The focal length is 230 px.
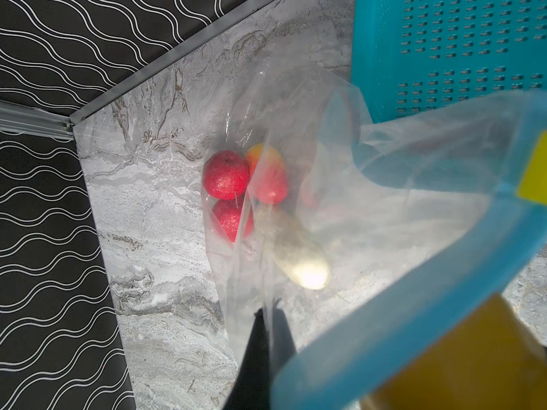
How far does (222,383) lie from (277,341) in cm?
38.3

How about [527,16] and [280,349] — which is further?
[527,16]

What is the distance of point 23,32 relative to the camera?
29.5cm

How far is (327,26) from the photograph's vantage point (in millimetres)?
287

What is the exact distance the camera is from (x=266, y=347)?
0.241 ft

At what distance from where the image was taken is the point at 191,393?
39.7 centimetres

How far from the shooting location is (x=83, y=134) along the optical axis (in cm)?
43.5

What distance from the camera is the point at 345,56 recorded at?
283 mm

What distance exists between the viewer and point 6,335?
13.95 inches

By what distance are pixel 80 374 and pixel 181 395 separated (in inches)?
7.53

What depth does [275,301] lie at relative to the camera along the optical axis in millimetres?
298

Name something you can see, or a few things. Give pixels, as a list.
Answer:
- clear crinkly zip-top bag [305, 117]

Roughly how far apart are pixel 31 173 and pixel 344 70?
57.2 centimetres

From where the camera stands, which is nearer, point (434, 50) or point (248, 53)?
point (434, 50)

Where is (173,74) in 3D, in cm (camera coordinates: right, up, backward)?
(-16.4, 19.9, -36.4)

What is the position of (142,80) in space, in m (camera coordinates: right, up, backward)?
(-0.235, 0.210, -0.401)

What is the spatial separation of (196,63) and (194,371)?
468mm

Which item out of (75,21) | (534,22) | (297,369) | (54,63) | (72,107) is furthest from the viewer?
(72,107)
